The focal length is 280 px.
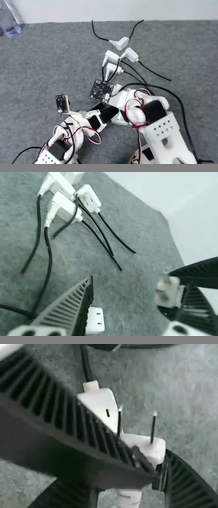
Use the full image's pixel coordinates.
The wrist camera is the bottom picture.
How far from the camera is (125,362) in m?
0.237

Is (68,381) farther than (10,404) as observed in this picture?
Yes

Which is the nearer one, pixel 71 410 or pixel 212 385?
pixel 71 410

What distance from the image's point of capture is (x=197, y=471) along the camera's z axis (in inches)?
10.40

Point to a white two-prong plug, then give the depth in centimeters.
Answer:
(146,445), 11.0 centimeters

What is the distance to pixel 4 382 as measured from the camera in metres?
0.074

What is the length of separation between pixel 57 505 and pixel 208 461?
0.663ft

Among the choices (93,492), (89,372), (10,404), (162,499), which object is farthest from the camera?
(162,499)

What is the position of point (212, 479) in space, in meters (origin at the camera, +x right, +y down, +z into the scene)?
(0.101, 0.052, 0.268)

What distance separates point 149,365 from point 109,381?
1.46 inches

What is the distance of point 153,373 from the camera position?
242 mm

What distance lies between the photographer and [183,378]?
24.6cm

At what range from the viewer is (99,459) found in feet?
0.267

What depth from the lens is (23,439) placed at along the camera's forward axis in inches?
2.95

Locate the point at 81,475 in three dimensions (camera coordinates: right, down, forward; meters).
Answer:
(-0.008, 0.014, 0.086)

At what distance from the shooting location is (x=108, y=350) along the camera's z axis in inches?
5.71

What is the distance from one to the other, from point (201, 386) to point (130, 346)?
7.6 cm
